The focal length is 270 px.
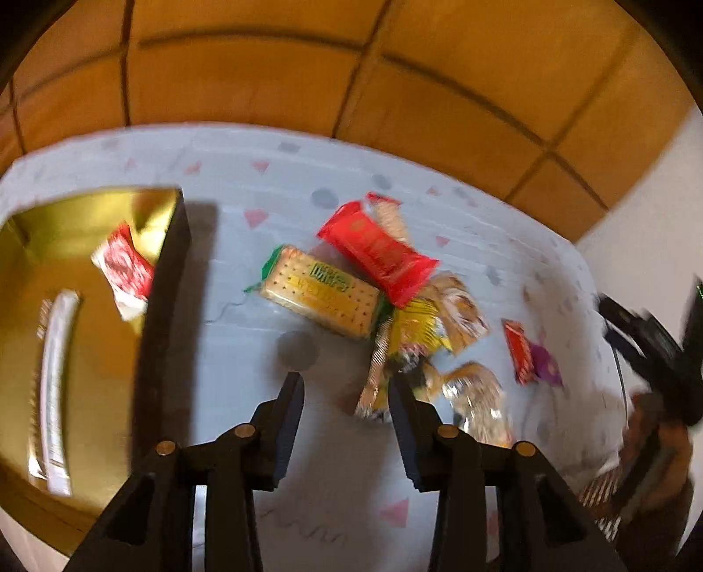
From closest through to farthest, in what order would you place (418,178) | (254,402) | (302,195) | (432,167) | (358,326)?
(254,402) → (358,326) → (302,195) → (418,178) → (432,167)

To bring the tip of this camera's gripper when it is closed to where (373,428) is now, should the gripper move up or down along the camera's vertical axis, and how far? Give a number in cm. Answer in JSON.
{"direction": "down", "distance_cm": 5.6}

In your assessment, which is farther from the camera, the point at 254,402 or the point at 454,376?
the point at 454,376

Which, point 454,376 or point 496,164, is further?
point 496,164

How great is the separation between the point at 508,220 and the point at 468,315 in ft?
1.056

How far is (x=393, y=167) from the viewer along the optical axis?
37.1 cm

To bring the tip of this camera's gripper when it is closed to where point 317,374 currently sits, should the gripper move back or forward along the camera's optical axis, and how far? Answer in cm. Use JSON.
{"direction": "forward", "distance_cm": 6.4}

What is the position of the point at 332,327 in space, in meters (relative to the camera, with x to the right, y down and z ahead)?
(-0.010, 0.015, 0.204)

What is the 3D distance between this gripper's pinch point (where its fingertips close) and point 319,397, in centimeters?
6.6

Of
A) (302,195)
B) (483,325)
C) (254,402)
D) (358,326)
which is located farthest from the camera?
(302,195)

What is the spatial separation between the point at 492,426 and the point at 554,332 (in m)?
0.255

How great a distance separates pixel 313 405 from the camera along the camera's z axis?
0.599ft

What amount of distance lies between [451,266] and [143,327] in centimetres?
30.8

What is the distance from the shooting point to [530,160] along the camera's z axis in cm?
38.8

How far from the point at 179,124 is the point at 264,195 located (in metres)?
0.266

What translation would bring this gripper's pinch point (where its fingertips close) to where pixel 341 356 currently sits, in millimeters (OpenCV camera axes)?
(-3, 3, 77)

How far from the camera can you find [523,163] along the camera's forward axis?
398 millimetres

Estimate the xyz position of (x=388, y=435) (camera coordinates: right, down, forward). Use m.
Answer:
(0.032, 0.097, 0.188)

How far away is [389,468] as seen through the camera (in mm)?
176

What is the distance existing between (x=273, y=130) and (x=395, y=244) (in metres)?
0.270

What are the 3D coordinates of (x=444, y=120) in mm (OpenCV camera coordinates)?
(162, -307, 346)

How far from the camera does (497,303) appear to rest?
0.306 meters

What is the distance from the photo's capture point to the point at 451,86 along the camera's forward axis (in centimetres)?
28.7

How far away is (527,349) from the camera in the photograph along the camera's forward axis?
26.7 centimetres

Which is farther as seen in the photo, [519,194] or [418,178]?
[519,194]

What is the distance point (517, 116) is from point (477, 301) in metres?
0.356

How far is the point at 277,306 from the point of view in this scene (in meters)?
0.209
